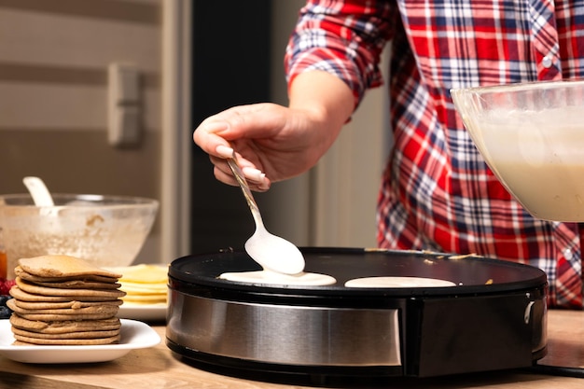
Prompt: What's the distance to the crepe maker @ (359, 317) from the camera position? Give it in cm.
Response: Roughly 117.1 centimetres.

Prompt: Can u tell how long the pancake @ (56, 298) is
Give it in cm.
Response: Roughly 9.3 centimetres.

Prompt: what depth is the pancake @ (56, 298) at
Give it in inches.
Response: Roughly 48.1 inches.

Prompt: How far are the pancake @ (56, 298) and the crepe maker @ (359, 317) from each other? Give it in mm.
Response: Roughly 262 millimetres.

